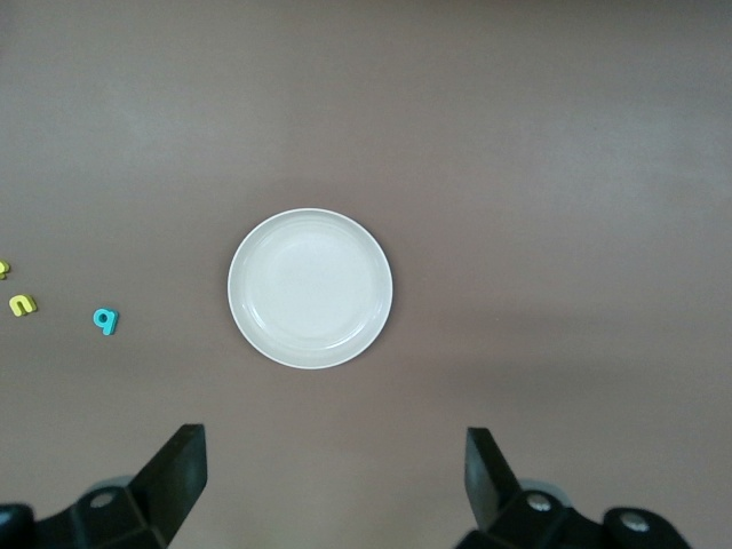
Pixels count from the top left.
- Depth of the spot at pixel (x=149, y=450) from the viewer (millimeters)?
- 585 millimeters
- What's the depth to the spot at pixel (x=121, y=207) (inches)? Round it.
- 21 inches
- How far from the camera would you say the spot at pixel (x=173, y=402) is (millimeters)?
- 576 millimeters
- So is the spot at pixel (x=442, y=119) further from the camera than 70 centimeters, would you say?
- no
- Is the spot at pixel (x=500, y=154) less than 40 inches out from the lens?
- yes
